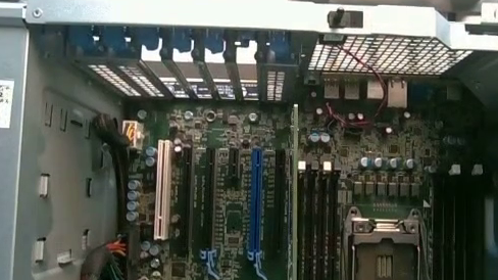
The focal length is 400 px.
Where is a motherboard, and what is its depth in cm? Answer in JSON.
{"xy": [329, 204], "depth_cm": 36.0}
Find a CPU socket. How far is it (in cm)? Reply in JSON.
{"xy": [383, 250], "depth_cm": 35.8}
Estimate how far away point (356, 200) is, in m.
0.36
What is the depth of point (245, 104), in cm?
36.6
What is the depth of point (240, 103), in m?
0.37
